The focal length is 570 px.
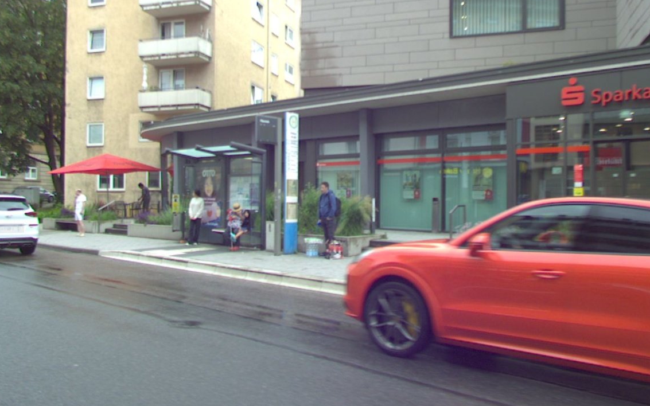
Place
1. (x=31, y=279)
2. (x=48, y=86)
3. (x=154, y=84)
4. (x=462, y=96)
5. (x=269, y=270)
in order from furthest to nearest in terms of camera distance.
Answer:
(x=48, y=86) > (x=154, y=84) > (x=462, y=96) > (x=31, y=279) > (x=269, y=270)

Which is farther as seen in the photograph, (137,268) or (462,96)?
(462,96)

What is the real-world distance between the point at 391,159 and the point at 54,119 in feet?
105

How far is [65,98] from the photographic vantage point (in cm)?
3649

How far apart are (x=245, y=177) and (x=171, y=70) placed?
1842 centimetres

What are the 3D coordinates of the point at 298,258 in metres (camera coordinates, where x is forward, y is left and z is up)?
(13.38, 0.63, -1.25)

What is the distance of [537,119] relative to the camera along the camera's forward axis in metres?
15.0

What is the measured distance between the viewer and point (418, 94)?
1625cm

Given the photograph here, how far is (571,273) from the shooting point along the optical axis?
4751 millimetres

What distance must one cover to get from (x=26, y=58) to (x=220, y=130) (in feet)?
58.0

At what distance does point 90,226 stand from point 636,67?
18.6m

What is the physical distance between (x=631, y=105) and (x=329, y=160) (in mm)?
10093

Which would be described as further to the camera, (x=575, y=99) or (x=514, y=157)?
(x=514, y=157)

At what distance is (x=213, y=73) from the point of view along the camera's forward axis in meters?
30.9

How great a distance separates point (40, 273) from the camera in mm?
14165

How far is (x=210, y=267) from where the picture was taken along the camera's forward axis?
40.4 ft

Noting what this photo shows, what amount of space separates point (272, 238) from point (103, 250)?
486cm

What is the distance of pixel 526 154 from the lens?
1515 centimetres

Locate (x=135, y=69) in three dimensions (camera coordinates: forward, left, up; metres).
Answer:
(32.28, 10.88, 7.48)

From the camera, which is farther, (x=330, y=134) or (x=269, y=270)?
(x=330, y=134)

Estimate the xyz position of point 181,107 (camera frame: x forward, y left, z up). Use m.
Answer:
(29.89, 7.64, 4.91)

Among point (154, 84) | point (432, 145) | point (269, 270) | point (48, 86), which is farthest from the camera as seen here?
point (48, 86)

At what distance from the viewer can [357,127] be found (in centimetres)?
1882
